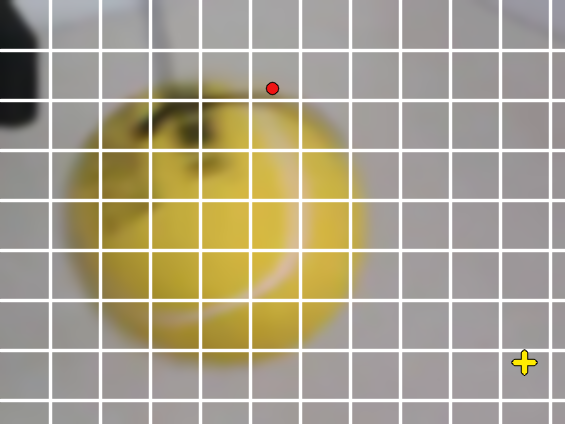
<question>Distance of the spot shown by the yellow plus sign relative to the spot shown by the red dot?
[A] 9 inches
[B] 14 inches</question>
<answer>[B]</answer>
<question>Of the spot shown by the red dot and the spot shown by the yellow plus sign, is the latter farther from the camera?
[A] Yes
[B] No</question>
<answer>[B]</answer>
